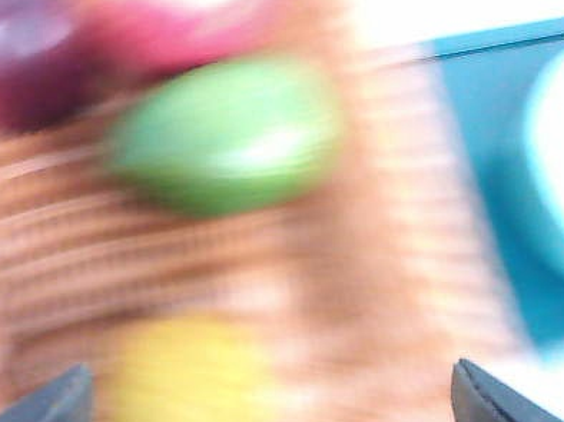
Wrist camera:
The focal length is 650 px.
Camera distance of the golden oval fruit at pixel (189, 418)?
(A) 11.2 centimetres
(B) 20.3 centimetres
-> (B) 20.3 centimetres
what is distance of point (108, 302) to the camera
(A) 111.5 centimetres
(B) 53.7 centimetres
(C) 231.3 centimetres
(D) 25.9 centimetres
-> (D) 25.9 centimetres
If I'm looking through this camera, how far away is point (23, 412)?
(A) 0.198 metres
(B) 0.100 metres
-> (B) 0.100 metres
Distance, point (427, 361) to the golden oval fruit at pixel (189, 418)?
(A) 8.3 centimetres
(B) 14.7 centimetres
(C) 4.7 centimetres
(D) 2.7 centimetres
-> (A) 8.3 centimetres
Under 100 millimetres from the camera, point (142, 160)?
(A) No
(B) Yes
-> (A) No
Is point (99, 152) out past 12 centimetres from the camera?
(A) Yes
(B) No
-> (A) Yes
